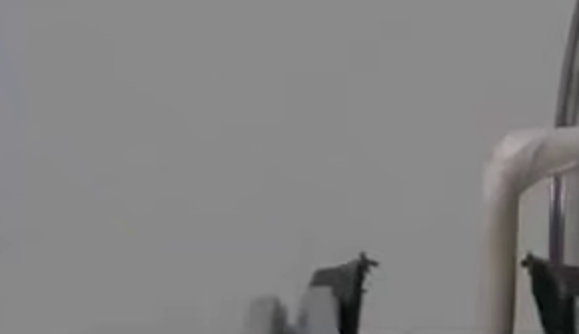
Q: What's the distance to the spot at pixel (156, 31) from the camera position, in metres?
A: 0.544 m
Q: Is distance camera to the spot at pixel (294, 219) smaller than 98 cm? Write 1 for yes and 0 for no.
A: 1
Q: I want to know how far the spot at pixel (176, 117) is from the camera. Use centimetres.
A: 54.1 cm
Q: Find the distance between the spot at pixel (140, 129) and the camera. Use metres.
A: 0.542 m
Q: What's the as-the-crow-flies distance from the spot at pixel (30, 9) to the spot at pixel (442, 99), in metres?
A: 0.331 m
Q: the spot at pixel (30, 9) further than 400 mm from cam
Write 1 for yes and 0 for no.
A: 1
